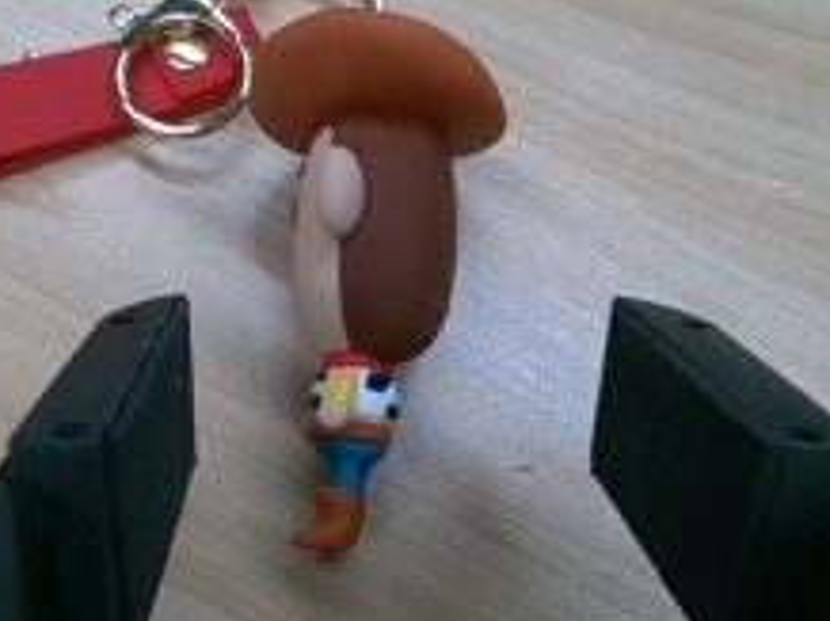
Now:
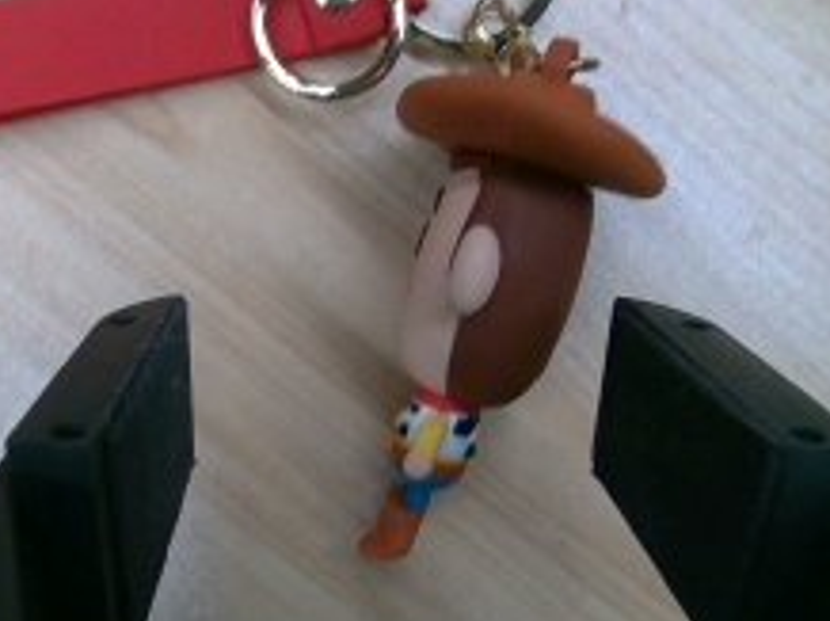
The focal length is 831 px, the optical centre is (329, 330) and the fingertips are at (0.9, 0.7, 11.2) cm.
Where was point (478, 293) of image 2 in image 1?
[348, 206]
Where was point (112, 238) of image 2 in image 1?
[0, 300]
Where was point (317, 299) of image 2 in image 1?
[215, 326]
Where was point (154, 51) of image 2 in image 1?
[30, 120]
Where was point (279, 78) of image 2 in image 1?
[147, 125]
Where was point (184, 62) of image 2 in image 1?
[60, 127]
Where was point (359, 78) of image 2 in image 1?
[220, 113]
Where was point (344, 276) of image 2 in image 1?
[239, 301]
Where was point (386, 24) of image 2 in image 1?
[235, 71]
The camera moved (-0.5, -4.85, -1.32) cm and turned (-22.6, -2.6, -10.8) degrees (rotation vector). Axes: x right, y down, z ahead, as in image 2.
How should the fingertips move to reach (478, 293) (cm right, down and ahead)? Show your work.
Match in image 1: (348, 206)
Lens distortion: small
Without the rotation = (348, 206) rotated by (22.6, 2.6, 10.8) degrees = (453, -159)
Parallax in y = -159 - 293 = -452 px
Pixels from centre = -159 - 330 = -489 px
Depth = (focal length * move down - pixels from centre * move ahead) / parallax = (831 * (-4.85) - (-489) * (-1.32)) / (-452) = (-4030.35 - 645.48) / (-452) = -4675.83 / (-452) = 10.3 cm
Right of the camera = (x - centre x) * depth / focal length = (478 - 329) * 10.3 / 831 = 1.8 cm
Down from the camera = (y - centre y) * depth / focal length = (293 - 330) * 10.3 / 831 = -0.5 cm
From the fingertips = (right, down, depth) - fingertips = (1.8, -0.5, 10.3) - (0.9, 0.7, 11.2) = (0.9, -1.2, -0.9) cm
Between the fingers? maybe
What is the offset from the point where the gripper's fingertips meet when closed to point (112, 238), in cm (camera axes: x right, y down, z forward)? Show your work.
Match in image 1: (0, 300)
Lens distortion: small
Without the rotation = (0, 300) rotated by (22.6, 2.6, 10.8) degrees = (54, -113)
Parallax in y = -113 - 238 = -351 px
Pixels from centre = -113 - 330 = -443 px
Depth = (focal length * move down - pixels from centre * move ahead) / parallax = (831 * (-4.85) - (-443) * (-1.32)) / (-351) = (-4030.35 - 584.76) / (-351) = -4615.11 / (-351) = 13.1 cm
Right of the camera = (x - centre x) * depth / focal length = (112 - 329) * 13.1 / 831 = -3.4 cm
Down from the camera = (y - centre y) * depth / focal length = (238 - 330) * 13.1 / 831 = -1.5 cm
From the fingertips = (right, down, depth) - fingertips = (-3.4, -1.5, 13.1) - (0.9, 0.7, 11.2) = (-4.3, -2.2, 1.9) cm
Between the fingers? no
